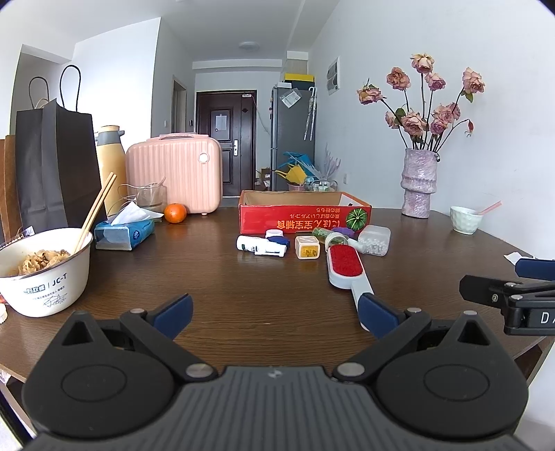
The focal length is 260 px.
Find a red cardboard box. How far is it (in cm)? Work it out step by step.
Position in the image: (293, 212)
Endpoints: (239, 212), (370, 212)
Size in the image = 370 - 239 = 131 px
Real size: about 32.3 cm
Depth = focal length * real size / size in the image = 260 * 32.3 / 131 = 64.1 cm
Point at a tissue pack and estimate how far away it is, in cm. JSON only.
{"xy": [120, 237], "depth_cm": 48.0}
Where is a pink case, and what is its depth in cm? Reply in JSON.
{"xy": [187, 159], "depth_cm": 70.8}
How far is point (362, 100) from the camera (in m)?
0.65
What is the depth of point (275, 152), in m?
3.24
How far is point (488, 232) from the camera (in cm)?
67.0
